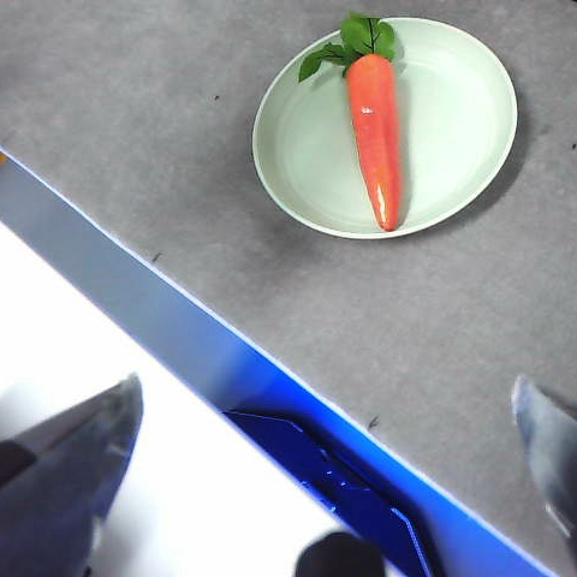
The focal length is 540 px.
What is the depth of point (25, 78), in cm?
54.0
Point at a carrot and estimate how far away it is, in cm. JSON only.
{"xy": [366, 53], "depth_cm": 42.9}
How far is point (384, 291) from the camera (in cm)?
38.5
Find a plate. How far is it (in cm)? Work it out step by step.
Position in the image: (457, 105)
Endpoints: (255, 164), (514, 95)
Size in the image = sqrt((514 - 255)**2 + (164 - 95)**2) = 268 px
Physical size ~ 19.7 cm
Distance from the camera = focal length * physical size / size in the image = 540 * 19.7 / 268 = 39.7 cm
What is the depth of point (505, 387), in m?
0.344
